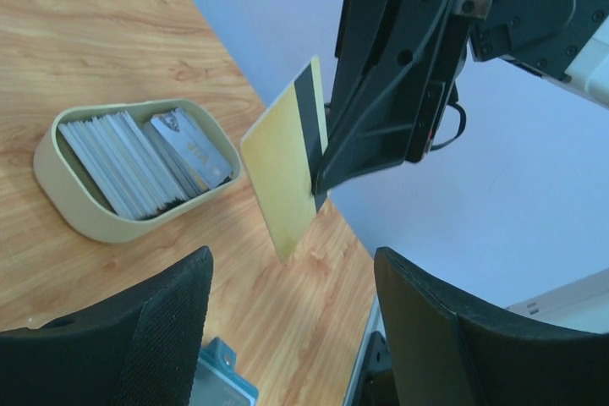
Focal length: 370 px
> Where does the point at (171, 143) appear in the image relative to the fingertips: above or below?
above
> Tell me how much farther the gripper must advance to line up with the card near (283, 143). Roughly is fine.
3 centimetres
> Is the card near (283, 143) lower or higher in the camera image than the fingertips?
higher
